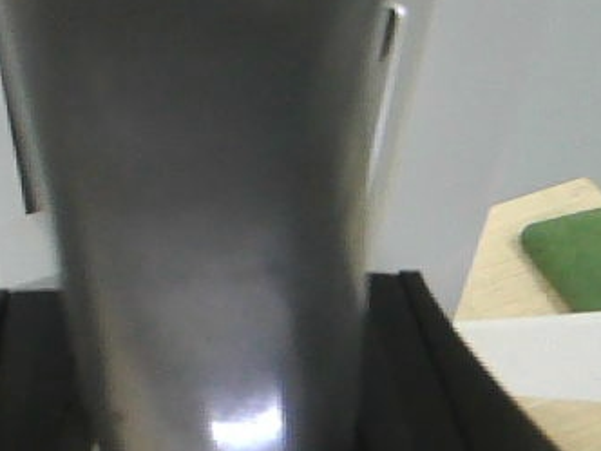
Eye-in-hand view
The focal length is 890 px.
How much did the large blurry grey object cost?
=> I can't tell its price from the photo.
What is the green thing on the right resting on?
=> A light tan, wood-like surface.
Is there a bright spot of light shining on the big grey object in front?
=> Yes, there is.
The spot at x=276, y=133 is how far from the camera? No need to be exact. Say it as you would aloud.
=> three inches
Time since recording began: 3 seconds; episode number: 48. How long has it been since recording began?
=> It has been 3 seconds since recording began.
